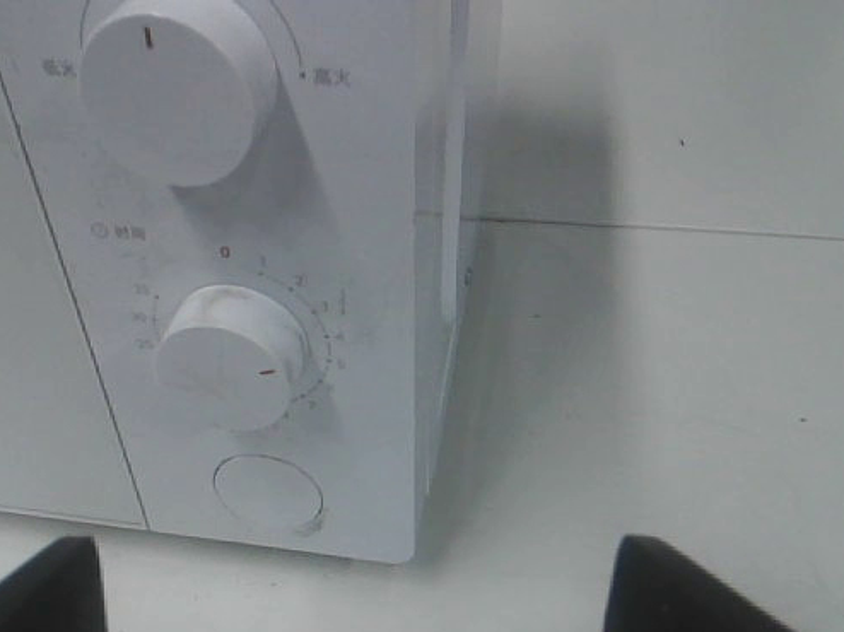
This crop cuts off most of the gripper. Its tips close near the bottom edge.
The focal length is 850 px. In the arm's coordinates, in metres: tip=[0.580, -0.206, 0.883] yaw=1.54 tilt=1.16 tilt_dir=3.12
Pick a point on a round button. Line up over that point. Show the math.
Round button: at (269, 496)
Going straight down, the gripper lands: below the picture
Error right in the picture ≈ -0.026 m
Error up in the picture ≈ 0.104 m
Picture right, in the arm's axes = (cos(yaw), sin(yaw)) = (cos(1.54), sin(1.54)) = (0.031, 1.000)
Picture up, in the arm's axes = (-sin(yaw), cos(yaw)) = (-1.000, 0.031)
Move = error right * picture right + error up * picture up = -0.026 * (0.031, 1.000) + 0.104 * (-1.000, 0.031) = (-0.105, -0.023) m
Target = tip + move = (0.580, -0.206) + (-0.105, -0.023) = (0.475, -0.229) m
Length of the move = sqrt((-0.105)^2 + (-0.023)^2) = 0.107 m
Lined up to begin with (within 0.02 m)? 0.107 >= 0.02, so no
